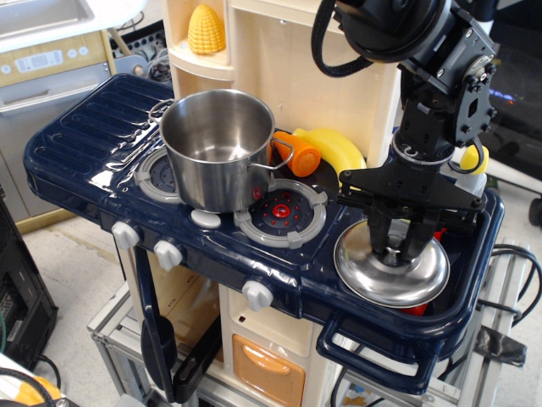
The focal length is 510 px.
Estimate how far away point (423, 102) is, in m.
0.310
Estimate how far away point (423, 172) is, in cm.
34.2
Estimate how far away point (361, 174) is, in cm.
38.1
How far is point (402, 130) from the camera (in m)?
0.333
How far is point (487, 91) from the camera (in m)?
0.298
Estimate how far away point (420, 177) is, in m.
0.346
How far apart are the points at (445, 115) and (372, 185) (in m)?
0.086
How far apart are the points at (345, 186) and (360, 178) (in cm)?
1.4
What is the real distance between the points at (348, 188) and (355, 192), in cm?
0.9
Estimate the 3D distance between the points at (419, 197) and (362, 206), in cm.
4.8
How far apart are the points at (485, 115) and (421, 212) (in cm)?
8.9
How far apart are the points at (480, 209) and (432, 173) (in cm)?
4.9
